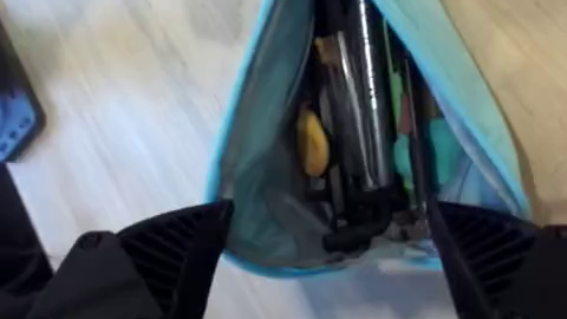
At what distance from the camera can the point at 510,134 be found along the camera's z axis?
0.233 metres

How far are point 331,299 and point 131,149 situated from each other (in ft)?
0.674

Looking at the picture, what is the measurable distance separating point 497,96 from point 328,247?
130 mm

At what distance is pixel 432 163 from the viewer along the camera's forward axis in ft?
0.763

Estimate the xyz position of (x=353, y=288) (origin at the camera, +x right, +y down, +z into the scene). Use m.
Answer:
(0.046, 0.084, 0.274)

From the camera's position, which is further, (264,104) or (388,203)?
(388,203)

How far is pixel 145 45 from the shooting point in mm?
367

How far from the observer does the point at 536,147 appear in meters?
0.227

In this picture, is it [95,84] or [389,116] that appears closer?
[389,116]

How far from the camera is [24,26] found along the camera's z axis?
44.2 centimetres

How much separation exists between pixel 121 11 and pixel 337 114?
234mm

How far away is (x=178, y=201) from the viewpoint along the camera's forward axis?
0.345 m

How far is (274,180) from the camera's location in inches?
9.11

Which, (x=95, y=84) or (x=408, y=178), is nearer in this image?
(x=408, y=178)

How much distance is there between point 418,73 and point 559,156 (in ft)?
0.291

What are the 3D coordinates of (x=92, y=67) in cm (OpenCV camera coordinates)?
(-16.4, -7.9, 39.6)

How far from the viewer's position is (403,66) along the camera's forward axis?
0.232 m
